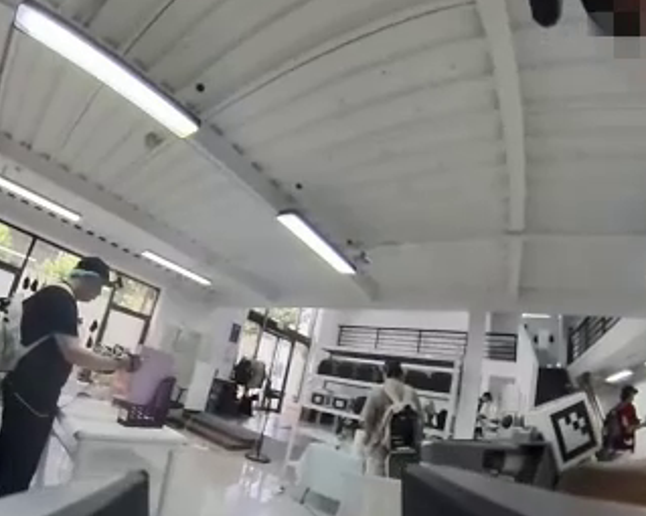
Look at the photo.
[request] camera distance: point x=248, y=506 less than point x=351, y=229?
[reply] Yep.
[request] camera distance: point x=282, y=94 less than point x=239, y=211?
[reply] Yep.
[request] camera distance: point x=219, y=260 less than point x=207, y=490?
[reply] Nope.
